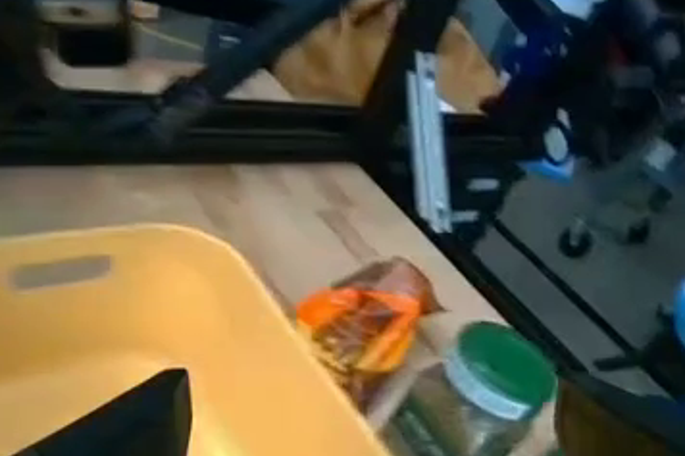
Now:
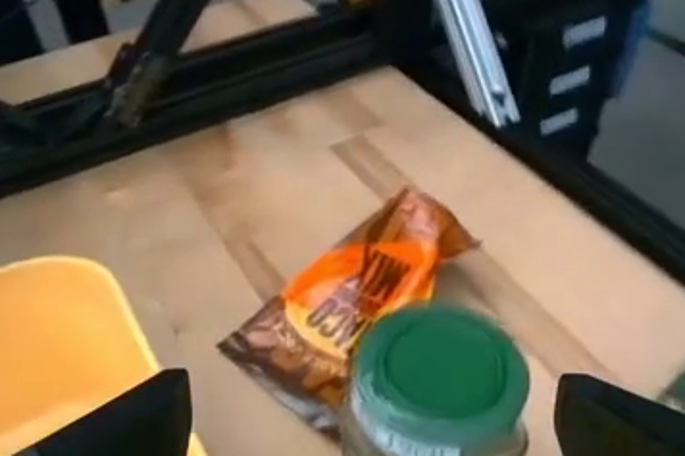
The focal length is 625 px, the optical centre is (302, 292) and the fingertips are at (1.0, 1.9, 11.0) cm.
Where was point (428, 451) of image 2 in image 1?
[506, 406]
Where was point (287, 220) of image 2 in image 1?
[285, 257]
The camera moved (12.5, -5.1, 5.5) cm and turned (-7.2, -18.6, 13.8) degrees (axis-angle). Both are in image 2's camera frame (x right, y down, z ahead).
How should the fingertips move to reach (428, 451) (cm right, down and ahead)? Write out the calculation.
Same point in image 1: (506, 406)
Lens distortion: small
With the camera's turn undone = (506, 406) rotated by (7.2, 18.6, -13.8) degrees = (779, 252)
Disparity in x = 779 - 428 = 351 px
Pixels from centre = 779 - 302 = 477 px
Depth = (focal length * move right - pixels from centre * move ahead) / disparity = (625 * 12.5 - 477 * 5.5) / 351 = (7812.5 - 2623.5) / 351 = 5189 / 351 = 14.8 cm
Right of the camera = (x - centre x) * depth / focal length = (428 - 302) * 14.8 / 625 = 3.0 cm
Down from the camera = (y - centre y) * depth / focal length = (451 - 292) * 14.8 / 625 = 3.8 cm
Offset = (right, down, depth) - fingertips = (3.0, 3.8, 14.8) - (1.0, 1.9, 11.0) = (2.0, 1.9, 3.8) cm
Would the fingertips close on that exact spot? no
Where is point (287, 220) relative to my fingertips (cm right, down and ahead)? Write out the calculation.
Same point in image 1: (285, 257)
Lens distortion: small
With the camera's turn undone = (285, 257) rotated by (7.2, 18.6, -13.8) degrees = (475, 154)
Disparity in x = 475 - 287 = 188 px
Pixels from centre = 475 - 302 = 173 px
Depth = (focal length * move right - pixels from centre * move ahead) / disparity = (625 * 12.5 - 173 * 5.5) / 188 = (7812.5 - 951.5) / 188 = 6861 / 188 = 36.5 cm
Right of the camera = (x - centre x) * depth / focal length = (287 - 302) * 36.5 / 625 = -0.9 cm
Down from the camera = (y - centre y) * depth / focal length = (220 - 292) * 36.5 / 625 = -4.2 cm
Offset = (right, down, depth) - fingertips = (-0.9, -4.2, 36.5) - (1.0, 1.9, 11.0) = (-1.9, -6.1, 25.5) cm
Would the fingertips close on that exact spot? no
